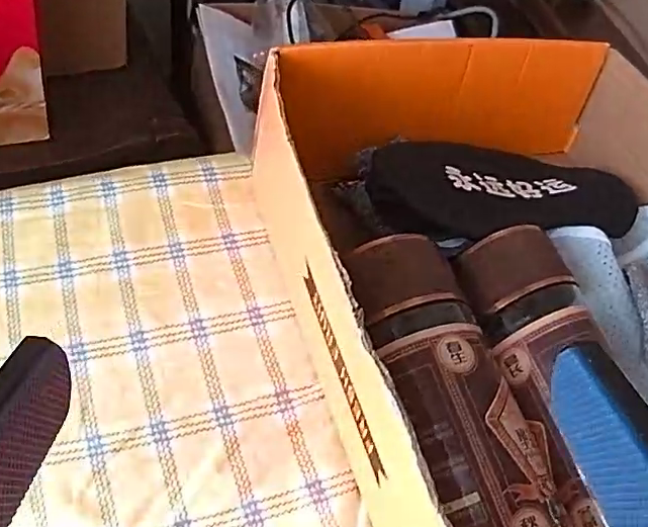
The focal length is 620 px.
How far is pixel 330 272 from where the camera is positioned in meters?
0.228

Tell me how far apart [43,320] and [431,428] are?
184 mm

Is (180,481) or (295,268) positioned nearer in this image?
(180,481)

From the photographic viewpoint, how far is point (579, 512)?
221mm

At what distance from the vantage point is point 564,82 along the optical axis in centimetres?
37.2

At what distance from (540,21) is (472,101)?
0.354 metres

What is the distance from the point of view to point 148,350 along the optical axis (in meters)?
0.282

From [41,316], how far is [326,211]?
6.40 inches

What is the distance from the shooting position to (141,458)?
25.1cm

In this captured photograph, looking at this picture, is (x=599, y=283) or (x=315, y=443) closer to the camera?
(x=315, y=443)

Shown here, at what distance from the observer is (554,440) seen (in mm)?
237

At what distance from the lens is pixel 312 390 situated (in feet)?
0.943

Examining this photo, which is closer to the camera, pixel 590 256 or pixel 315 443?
pixel 315 443

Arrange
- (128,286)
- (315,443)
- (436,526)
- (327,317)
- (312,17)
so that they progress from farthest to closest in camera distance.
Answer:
(312,17)
(128,286)
(315,443)
(327,317)
(436,526)

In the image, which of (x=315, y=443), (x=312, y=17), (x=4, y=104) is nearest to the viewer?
(x=315, y=443)

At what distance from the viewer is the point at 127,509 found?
237 millimetres

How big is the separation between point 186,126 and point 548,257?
44.1 cm

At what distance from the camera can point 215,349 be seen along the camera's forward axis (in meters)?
0.290

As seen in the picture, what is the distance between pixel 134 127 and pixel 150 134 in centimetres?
1.8

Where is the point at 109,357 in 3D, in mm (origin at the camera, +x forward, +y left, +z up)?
(275, 98, -45)

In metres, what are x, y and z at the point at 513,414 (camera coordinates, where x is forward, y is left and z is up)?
(0.228, -0.072, -0.059)

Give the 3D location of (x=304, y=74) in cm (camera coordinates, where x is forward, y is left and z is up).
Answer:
(29.9, 0.9, 9.3)

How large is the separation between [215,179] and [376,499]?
0.199 m
